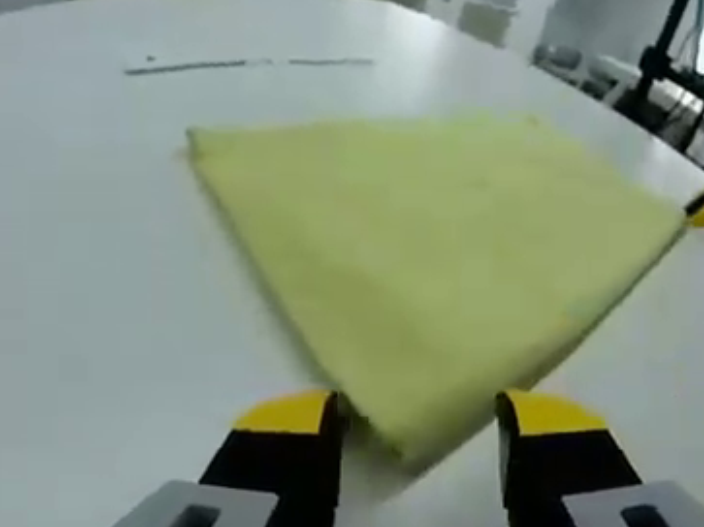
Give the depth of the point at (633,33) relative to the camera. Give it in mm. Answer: about 3216 millimetres
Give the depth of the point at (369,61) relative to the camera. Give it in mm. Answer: about 455 millimetres
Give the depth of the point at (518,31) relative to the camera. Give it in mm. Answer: about 3437 millimetres
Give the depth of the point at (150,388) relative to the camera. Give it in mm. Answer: about 124 millimetres
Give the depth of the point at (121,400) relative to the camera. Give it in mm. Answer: about 118 millimetres
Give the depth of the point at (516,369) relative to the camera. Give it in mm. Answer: about 150 millimetres
